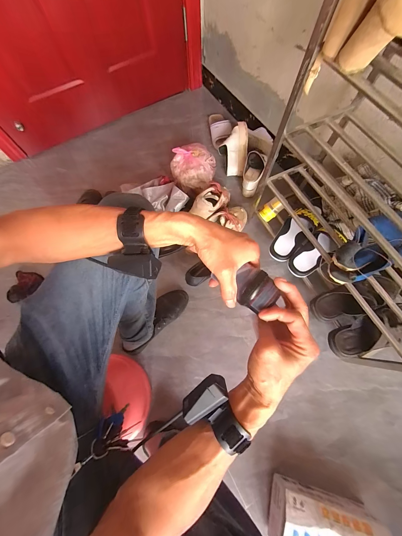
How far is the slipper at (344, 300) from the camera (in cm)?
66.0
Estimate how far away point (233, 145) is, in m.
0.887
